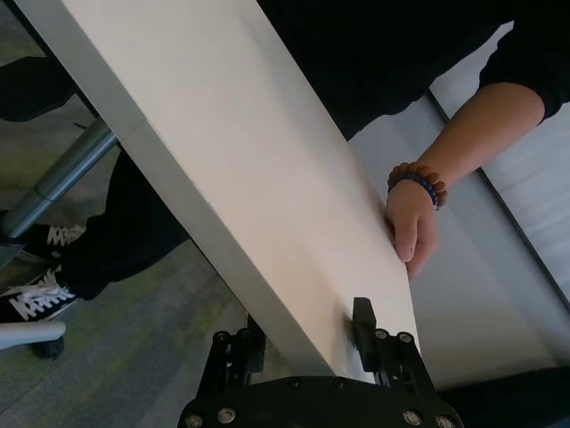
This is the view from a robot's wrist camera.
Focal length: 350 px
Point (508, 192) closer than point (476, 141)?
nope
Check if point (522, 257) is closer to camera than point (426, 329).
yep
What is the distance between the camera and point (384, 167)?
about 1.120m
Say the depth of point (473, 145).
about 0.401m
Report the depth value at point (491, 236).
about 1.131m
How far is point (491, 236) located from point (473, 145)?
about 0.868m
